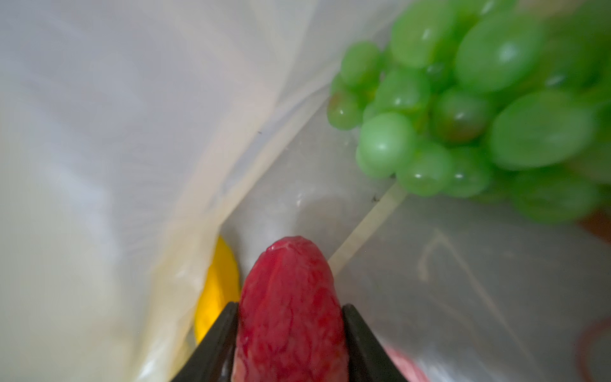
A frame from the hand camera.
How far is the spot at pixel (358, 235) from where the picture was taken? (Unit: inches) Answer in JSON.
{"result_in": 4.8}
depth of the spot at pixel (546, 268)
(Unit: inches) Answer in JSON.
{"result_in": 3.5}
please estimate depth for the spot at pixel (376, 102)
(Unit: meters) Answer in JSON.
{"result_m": 0.084}
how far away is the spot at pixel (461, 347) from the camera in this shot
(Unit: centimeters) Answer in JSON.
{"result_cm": 9.8}
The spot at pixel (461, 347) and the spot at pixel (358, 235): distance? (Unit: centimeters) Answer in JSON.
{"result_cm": 6.3}
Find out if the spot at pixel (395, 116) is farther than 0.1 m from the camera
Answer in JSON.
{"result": false}
